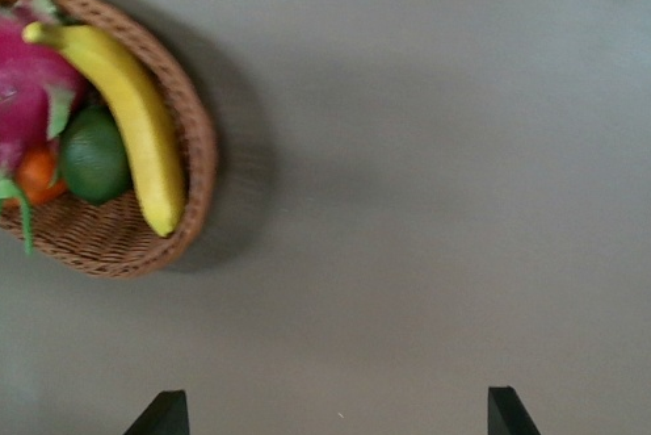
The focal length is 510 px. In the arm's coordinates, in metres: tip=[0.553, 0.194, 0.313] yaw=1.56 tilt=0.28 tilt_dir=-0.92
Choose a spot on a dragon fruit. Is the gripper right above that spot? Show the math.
Dragon fruit: pixel (7, 86)
Spot straight below the gripper: (434, 180)
Offset right in the image ≈ -0.329 m
Offset up in the image ≈ 0.087 m
Image right, in the arm's axes = (cos(yaw), sin(yaw)) = (cos(1.56), sin(1.56)) = (0.011, 1.000)
Image up, in the arm's axes = (-sin(yaw), cos(yaw)) = (-1.000, 0.011)
Move = offset right * image right + offset up * image up = -0.329 * (0.011, 1.000) + 0.087 * (-1.000, 0.011) = (-0.091, -0.328) m
Goal = tip + move = (0.553, 0.194) + (-0.091, -0.328) = (0.462, -0.134) m
Distance to move = sqrt((-0.091)^2 + (-0.328)^2) = 0.340 m
Lined up (within 0.02 m)? 0.340 >= 0.02, so no
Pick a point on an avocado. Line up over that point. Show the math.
Avocado: pixel (95, 155)
Spot straight below the gripper: (434, 180)
Offset right in the image ≈ -0.287 m
Offset up in the image ≈ 0.027 m
Image right, in the arm's axes = (cos(yaw), sin(yaw)) = (cos(1.56), sin(1.56)) = (0.011, 1.000)
Image up, in the arm's axes = (-sin(yaw), cos(yaw)) = (-1.000, 0.011)
Move = offset right * image right + offset up * image up = -0.287 * (0.011, 1.000) + 0.027 * (-1.000, 0.011) = (-0.030, -0.287) m
Goal = tip + move = (0.553, 0.194) + (-0.030, -0.287) = (0.523, -0.093) m
Distance to move = sqrt((-0.030)^2 + (-0.287)^2) = 0.289 m
Lined up before moving (within 0.02 m)? 0.289 >= 0.02, so no
